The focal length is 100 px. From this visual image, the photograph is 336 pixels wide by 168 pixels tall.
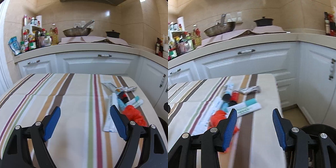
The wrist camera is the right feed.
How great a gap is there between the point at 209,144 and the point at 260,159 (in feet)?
0.402

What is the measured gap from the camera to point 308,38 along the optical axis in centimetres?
50.7

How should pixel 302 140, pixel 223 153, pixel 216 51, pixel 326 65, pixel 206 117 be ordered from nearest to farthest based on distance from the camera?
pixel 302 140 < pixel 223 153 < pixel 206 117 < pixel 326 65 < pixel 216 51

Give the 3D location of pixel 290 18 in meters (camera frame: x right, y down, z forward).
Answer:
(0.398, -0.689, 0.803)

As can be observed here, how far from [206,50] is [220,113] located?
0.542 meters

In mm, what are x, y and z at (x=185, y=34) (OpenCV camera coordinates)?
(-715, -539, 786)

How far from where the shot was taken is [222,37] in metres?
0.673

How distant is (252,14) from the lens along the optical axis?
38.26 inches

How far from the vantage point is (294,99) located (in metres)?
0.908

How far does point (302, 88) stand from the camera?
2.513 feet

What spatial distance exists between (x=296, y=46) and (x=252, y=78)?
1.610 ft

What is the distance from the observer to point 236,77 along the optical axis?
471 millimetres

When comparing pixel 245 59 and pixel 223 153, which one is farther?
pixel 245 59

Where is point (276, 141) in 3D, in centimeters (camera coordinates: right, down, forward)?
(4.7, 10.9, 16.2)

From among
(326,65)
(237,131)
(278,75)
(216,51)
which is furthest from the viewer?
(278,75)

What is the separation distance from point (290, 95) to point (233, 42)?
675 mm

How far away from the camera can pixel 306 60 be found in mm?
623

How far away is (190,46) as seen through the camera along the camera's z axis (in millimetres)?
695

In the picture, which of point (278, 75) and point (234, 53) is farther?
point (278, 75)

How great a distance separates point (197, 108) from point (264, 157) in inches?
10.26

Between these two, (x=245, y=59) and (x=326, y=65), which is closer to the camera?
(x=326, y=65)

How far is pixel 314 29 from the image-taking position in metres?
0.651

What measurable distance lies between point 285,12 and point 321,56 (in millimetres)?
765
